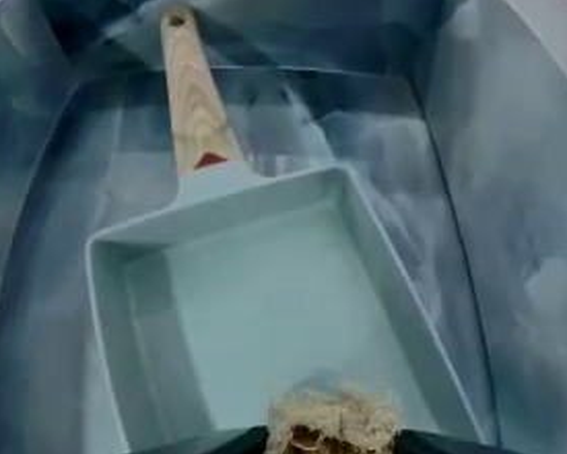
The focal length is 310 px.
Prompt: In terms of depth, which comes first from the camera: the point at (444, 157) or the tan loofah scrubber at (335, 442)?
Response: The tan loofah scrubber at (335, 442).

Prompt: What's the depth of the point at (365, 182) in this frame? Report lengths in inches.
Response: 9.1 in.

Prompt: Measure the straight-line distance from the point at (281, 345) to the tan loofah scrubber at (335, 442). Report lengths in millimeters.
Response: 92 mm.

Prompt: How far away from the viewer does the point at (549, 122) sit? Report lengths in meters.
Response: 0.115 m.

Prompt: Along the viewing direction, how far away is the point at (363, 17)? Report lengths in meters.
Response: 0.246 m.

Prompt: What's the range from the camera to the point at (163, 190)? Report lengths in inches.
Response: 8.8 in.

